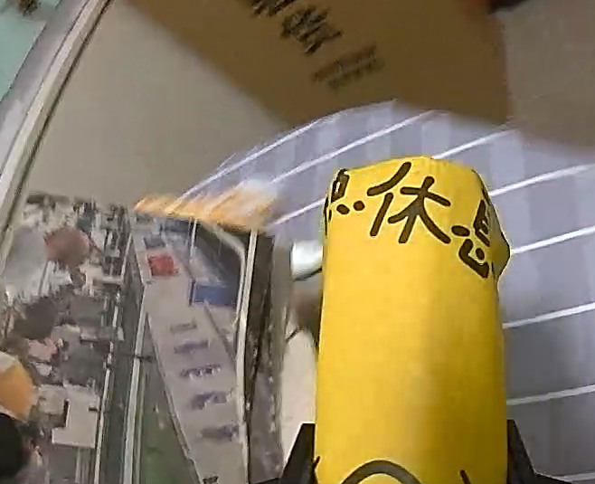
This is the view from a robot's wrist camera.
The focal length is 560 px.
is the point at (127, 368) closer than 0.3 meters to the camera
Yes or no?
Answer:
yes
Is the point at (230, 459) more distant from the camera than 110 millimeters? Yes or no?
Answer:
yes
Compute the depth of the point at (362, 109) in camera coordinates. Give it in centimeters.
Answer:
approximately 34.8 centimeters
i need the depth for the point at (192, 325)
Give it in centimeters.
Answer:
approximately 18.3 centimeters
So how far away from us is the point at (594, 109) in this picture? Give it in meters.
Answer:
approximately 1.013 meters
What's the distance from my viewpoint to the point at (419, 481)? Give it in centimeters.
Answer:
approximately 8.6 centimeters
